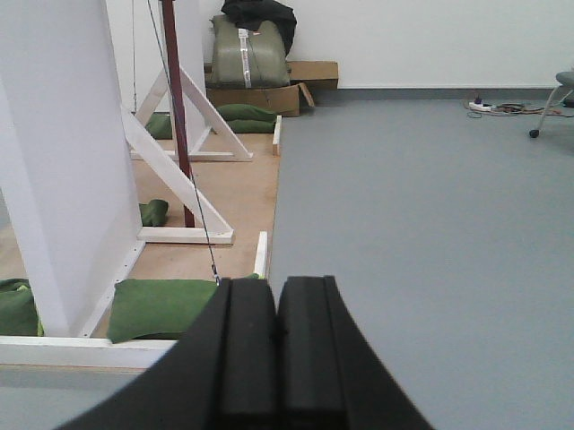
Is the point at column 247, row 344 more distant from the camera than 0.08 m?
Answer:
Yep
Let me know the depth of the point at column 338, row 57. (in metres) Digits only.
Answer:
3.842
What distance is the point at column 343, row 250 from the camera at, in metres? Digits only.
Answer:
1.766
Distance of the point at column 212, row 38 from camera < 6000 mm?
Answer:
Yep
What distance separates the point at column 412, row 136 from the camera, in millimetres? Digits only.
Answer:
3040
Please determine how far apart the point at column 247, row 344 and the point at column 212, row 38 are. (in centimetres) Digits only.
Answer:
399.6
